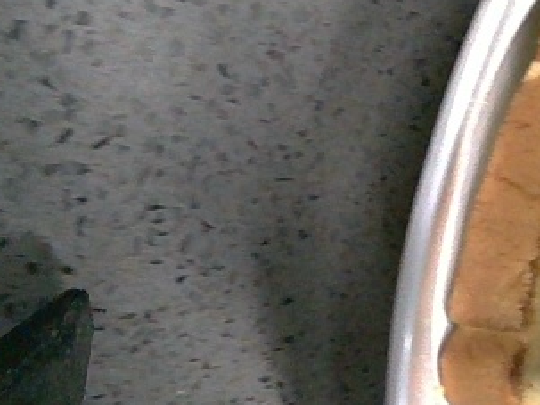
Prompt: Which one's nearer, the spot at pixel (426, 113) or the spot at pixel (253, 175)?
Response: the spot at pixel (253, 175)

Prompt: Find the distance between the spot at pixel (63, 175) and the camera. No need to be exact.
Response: 4 inches

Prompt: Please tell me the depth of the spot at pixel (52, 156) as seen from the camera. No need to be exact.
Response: 4 inches

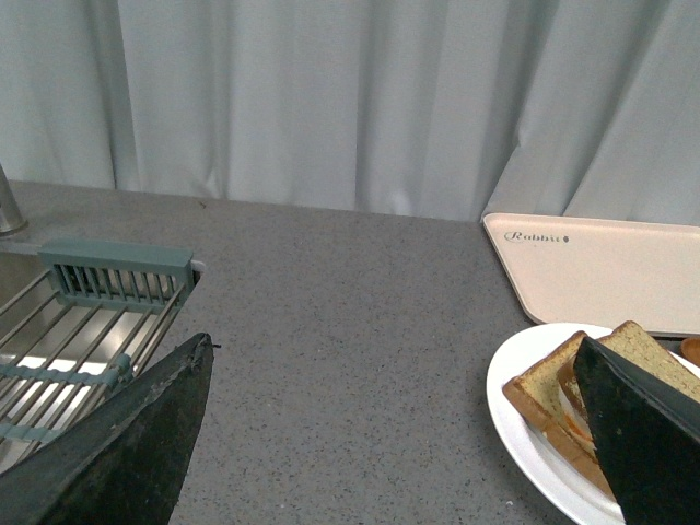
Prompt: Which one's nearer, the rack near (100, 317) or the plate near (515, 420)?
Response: the plate

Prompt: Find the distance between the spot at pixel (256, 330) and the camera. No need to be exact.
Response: 18 inches

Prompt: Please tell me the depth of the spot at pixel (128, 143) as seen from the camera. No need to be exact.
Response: 27 inches

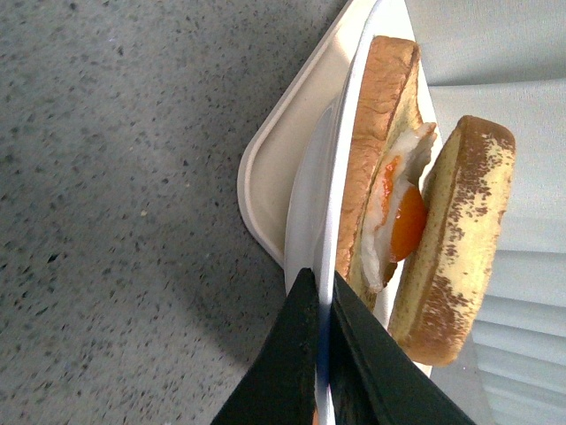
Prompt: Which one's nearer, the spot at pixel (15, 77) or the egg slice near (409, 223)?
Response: the spot at pixel (15, 77)

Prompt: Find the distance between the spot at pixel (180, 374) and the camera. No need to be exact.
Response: 6 inches

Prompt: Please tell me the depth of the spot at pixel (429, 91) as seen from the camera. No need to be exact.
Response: 14 inches

